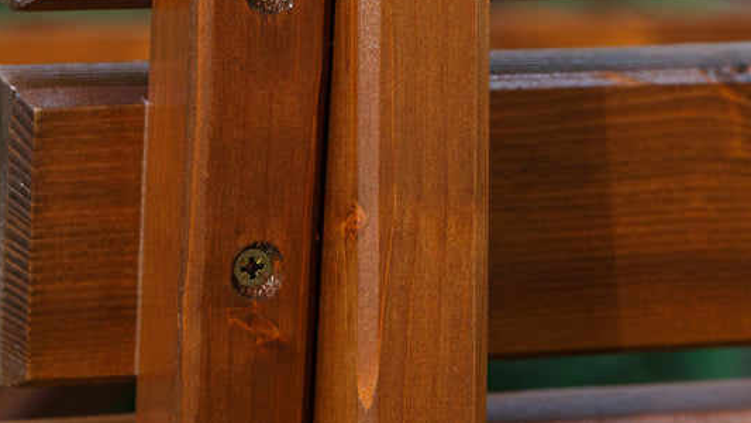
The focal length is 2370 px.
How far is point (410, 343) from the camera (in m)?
0.66
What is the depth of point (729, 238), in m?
0.76
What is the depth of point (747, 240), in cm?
75.7
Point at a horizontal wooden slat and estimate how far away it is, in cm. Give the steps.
Pixel: (61, 222)
Opposite edges: (52, 379), (72, 66)
Size in pixels = sqrt((72 - 52)^2 + (379 - 66)^2) = 314 px
Real size ≈ 9.3 cm
Distance from the camera = focal length * real size / size in pixels = 2370 * 9.3 / 314 = 70.2 cm
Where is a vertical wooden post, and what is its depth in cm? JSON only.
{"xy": [402, 207], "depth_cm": 65.8}
